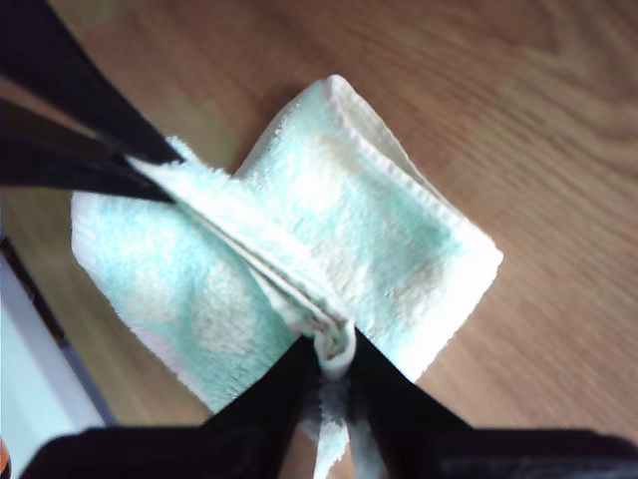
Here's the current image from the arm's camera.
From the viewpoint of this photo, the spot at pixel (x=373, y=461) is 3 inches away.
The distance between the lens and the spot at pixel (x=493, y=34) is 7 inches.
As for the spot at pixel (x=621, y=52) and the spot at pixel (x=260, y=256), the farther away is the spot at pixel (x=621, y=52).
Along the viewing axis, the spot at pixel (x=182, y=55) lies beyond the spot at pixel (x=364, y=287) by 2 inches.
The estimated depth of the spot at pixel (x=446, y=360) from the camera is 7 inches.
